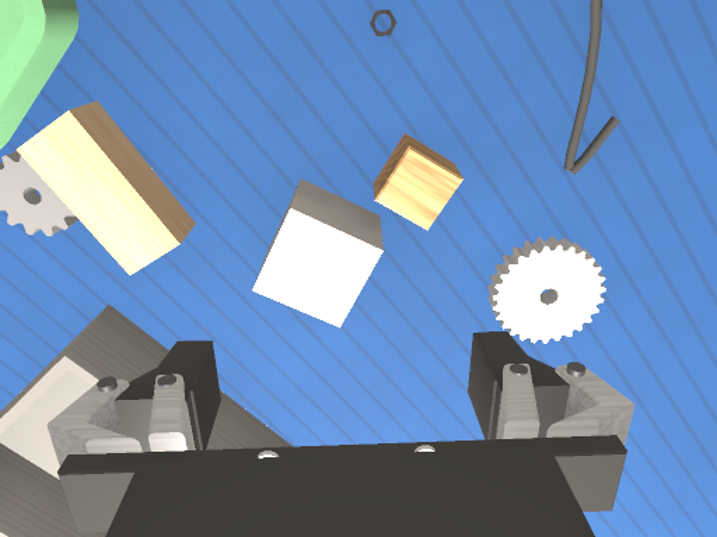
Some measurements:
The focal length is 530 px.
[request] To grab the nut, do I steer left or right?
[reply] right
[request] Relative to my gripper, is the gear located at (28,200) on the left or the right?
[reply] Going by the photo, left.
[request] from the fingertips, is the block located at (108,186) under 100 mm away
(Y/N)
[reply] N
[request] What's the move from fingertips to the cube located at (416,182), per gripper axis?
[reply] Approximately 32 mm to the right, 36 mm up and 80 mm forward.
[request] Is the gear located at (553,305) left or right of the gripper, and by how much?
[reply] Looks like 105 mm to the right.
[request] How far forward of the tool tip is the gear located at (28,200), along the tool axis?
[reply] It's 107 mm.
